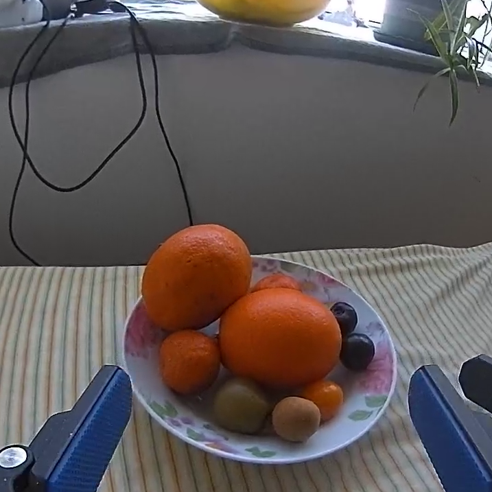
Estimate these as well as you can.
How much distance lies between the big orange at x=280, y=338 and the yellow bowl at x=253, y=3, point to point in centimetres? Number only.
39.3
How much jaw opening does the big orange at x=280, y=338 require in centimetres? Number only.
7.2
